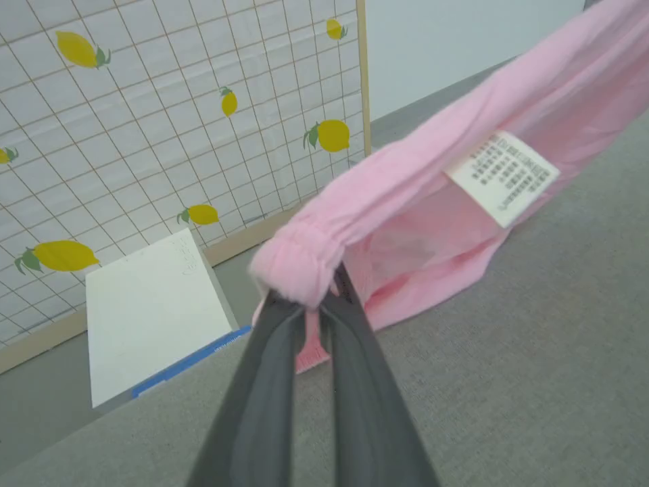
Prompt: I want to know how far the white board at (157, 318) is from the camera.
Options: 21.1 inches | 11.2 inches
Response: 21.1 inches

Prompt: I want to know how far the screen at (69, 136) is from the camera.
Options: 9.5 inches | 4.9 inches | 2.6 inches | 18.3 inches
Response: 18.3 inches

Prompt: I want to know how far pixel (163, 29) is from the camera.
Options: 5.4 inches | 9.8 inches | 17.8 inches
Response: 17.8 inches

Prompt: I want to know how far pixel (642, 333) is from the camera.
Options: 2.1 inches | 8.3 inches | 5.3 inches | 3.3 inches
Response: 8.3 inches

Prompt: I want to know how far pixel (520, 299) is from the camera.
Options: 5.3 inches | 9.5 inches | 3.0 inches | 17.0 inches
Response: 9.5 inches

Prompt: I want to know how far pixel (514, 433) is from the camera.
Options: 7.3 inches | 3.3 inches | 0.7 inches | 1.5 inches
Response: 7.3 inches

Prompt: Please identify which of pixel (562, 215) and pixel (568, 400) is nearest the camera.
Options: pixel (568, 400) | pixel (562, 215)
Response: pixel (568, 400)

